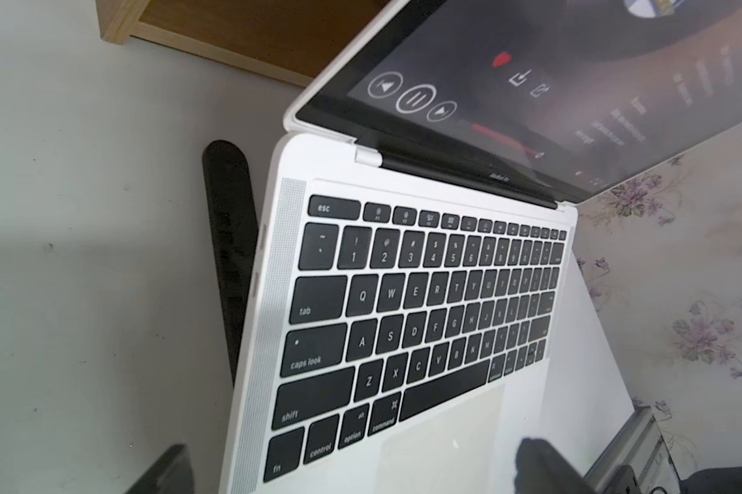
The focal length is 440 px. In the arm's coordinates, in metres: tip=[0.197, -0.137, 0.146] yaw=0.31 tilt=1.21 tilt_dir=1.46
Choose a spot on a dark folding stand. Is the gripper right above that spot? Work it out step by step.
Dark folding stand: at (228, 248)
Going straight down, the gripper lands at: (111, 481)
Offset right in the picture ~ 0.030 m
Offset up in the picture ~ 0.107 m
Picture right, in the arm's axes = (cos(yaw), sin(yaw)) = (cos(0.31), sin(0.31)) = (0.952, 0.305)
Picture up, in the arm's axes = (-sin(yaw), cos(yaw)) = (-0.305, 0.952)
Move = offset right * picture right + offset up * picture up = 0.030 * (0.952, 0.305) + 0.107 * (-0.305, 0.952) = (-0.004, 0.111) m
Target = tip + move = (0.197, -0.137) + (-0.004, 0.111) = (0.193, -0.026) m
Distance to move = sqrt((-0.004)**2 + 0.111**2) = 0.111 m
Lined up (within 0.02 m)? 0.111 >= 0.02, so no
